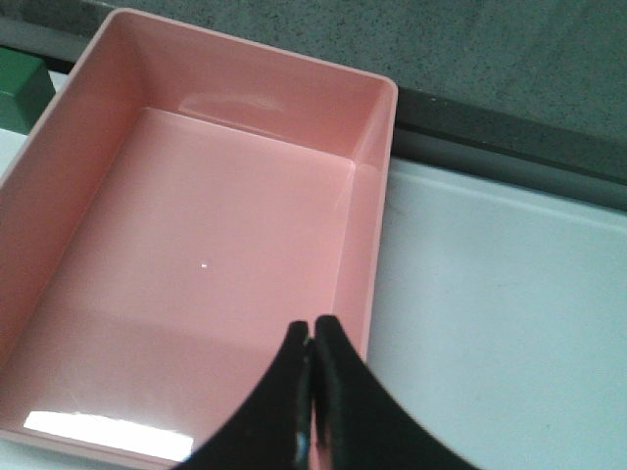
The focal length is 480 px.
The camera sees pixel (409, 18) at a depth of 47 centimeters.
Of pixel (250, 353) and pixel (44, 43), the one sitting further away is pixel (44, 43).
Seen from the camera, pixel (573, 348) lies at a depth of 43 centimeters.
By my estimate, pixel (552, 354) is 42 centimeters from the camera.
Pixel (168, 172) appears at a camera distance of 44 centimeters.
Pixel (88, 203) is at a depth of 41 centimeters.
